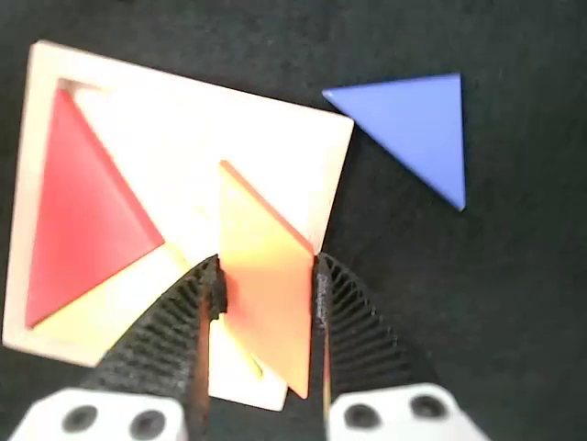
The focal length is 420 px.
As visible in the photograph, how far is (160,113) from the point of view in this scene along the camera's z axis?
161mm

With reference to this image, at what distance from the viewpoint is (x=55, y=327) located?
179mm

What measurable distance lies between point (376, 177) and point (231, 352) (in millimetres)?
94

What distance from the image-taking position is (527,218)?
0.533 ft

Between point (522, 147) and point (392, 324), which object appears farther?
point (522, 147)

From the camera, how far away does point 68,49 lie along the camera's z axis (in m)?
0.160

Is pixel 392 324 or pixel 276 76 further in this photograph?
pixel 276 76

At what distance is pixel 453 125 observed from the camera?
153mm

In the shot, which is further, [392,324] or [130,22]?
[130,22]

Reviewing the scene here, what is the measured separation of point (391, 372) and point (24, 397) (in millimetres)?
183

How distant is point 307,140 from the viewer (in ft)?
0.516

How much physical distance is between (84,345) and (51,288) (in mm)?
29

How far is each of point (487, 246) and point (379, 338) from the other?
0.092m

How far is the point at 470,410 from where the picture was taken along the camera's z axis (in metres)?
0.179

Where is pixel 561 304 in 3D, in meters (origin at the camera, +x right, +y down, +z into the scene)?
(0.110, 0.036, 0.168)

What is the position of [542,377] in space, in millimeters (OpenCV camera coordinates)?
(106, 68, 174)

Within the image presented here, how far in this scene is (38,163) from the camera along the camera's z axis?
0.166 m

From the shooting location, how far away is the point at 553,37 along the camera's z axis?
5.90 inches

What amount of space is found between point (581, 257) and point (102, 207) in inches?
7.47

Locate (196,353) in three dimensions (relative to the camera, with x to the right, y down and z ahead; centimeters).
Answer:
(-2.0, 3.1, 9.2)

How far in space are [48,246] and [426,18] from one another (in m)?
0.170
